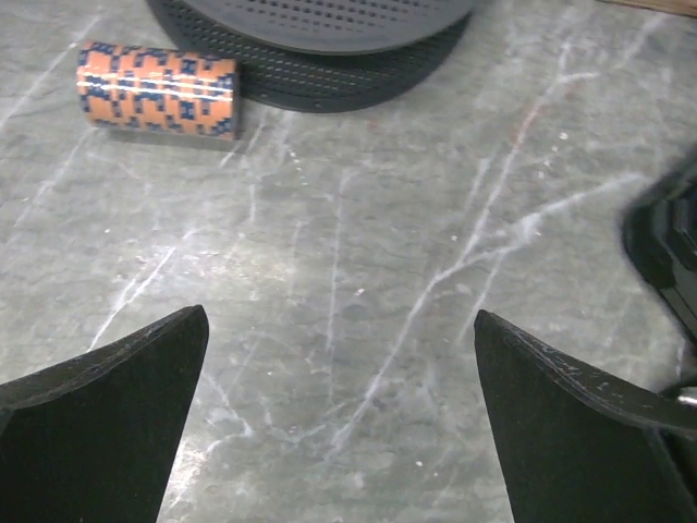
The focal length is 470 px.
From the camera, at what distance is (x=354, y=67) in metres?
0.259

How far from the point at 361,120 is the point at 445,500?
0.707 ft

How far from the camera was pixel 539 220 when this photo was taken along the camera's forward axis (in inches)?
10.82

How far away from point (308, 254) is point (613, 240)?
0.184 m

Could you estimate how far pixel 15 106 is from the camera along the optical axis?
0.242 m

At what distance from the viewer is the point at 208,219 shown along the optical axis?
0.820 feet

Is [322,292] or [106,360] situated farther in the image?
[322,292]

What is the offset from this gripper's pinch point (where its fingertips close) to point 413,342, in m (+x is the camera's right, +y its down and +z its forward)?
(0.039, 0.026, 0.109)

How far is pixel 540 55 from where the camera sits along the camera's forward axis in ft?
0.934

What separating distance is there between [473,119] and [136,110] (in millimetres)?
181

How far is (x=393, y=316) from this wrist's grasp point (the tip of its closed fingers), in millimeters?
113

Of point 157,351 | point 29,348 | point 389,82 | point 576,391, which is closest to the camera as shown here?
point 576,391

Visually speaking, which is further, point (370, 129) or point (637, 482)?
point (370, 129)

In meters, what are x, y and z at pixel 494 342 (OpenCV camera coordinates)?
(0.040, 0.022, 0.127)

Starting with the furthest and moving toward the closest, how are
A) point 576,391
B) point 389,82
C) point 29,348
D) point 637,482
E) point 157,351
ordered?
point 389,82 > point 29,348 > point 157,351 > point 576,391 > point 637,482

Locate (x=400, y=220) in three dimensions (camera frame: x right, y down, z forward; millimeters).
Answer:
(29, -23, 264)

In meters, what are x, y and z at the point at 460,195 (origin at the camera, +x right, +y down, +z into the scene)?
(0.065, -0.038, 0.270)

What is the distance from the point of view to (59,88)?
0.246 m

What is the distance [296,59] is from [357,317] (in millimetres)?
145

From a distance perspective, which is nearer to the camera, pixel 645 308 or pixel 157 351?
pixel 157 351

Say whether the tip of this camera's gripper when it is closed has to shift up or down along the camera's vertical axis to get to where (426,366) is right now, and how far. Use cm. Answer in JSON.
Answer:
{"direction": "down", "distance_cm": 4.0}

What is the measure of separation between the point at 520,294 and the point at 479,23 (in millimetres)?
164

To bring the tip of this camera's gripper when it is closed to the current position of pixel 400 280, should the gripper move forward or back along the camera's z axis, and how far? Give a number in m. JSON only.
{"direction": "forward", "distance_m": 0.111}

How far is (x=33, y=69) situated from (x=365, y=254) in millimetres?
198

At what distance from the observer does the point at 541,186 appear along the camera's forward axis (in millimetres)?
277

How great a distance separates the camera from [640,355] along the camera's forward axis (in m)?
0.276

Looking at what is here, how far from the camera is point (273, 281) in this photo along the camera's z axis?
0.252 meters
